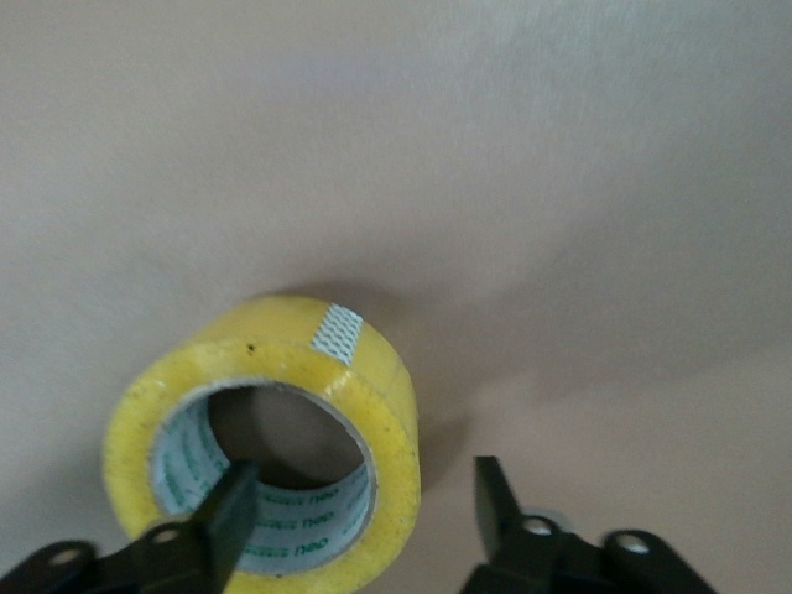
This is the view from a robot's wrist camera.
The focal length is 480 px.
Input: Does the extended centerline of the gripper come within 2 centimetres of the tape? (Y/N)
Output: N.
